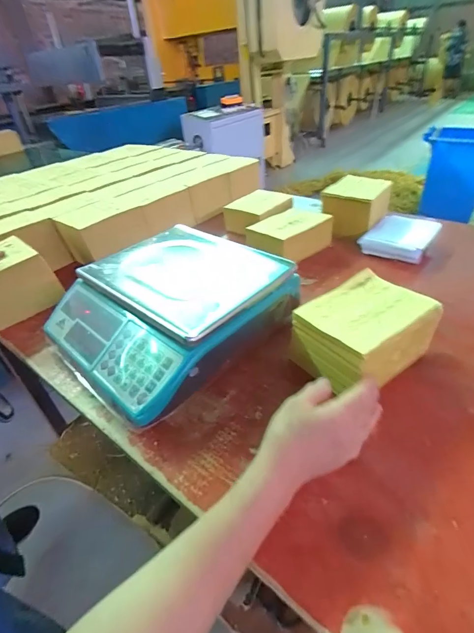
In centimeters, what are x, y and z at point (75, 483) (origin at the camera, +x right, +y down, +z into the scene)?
(-60.6, 62.6, 123.2)

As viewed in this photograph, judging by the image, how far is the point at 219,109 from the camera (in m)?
2.525

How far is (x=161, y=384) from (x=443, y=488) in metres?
0.320

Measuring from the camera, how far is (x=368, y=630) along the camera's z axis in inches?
10.04

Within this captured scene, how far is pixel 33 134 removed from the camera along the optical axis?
7.104 feet

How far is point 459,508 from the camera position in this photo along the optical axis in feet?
1.037

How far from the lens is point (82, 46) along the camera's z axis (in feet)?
7.061

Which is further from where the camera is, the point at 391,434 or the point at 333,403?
the point at 391,434

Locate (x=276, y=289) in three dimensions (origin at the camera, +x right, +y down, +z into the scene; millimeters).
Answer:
(59, -41, 493)

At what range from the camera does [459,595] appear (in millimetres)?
267

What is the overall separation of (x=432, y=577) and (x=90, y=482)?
2.916 feet

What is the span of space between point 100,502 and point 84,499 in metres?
0.057

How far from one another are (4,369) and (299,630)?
1.337m

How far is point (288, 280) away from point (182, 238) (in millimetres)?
223

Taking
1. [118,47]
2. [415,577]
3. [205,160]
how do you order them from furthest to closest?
[118,47], [205,160], [415,577]

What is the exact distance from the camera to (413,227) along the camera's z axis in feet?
2.453

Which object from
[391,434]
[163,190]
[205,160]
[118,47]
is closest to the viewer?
[391,434]

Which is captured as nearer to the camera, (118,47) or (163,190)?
(163,190)

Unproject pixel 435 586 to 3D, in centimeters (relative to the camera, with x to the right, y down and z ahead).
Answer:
(16.5, 22.4, 27.3)

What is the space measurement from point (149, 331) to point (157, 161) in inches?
32.74

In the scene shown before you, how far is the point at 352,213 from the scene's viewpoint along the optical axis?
0.752 meters

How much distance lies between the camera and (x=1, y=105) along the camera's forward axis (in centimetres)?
209.8

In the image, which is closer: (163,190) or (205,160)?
(163,190)
